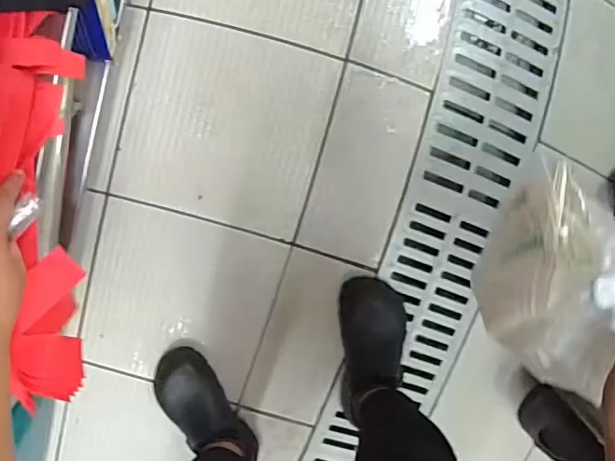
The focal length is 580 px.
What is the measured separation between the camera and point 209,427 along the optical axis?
3.003 feet

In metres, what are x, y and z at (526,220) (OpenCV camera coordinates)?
(0.210, -0.019, 0.520)

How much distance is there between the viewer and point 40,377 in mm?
516

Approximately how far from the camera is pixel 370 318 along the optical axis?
932 mm

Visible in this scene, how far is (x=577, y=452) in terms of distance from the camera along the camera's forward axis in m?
0.887

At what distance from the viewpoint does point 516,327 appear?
19.43 inches

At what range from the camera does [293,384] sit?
0.978 metres

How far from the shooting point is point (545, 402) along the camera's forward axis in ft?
2.928

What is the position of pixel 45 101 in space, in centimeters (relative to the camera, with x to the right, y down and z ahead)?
(-23.6, -13.1, 49.4)

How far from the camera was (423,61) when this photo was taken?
885 mm

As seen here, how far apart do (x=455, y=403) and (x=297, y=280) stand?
1.227 ft

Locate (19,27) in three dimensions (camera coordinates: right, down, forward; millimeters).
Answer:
(-239, -194, 448)

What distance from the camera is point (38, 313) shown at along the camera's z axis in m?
0.499
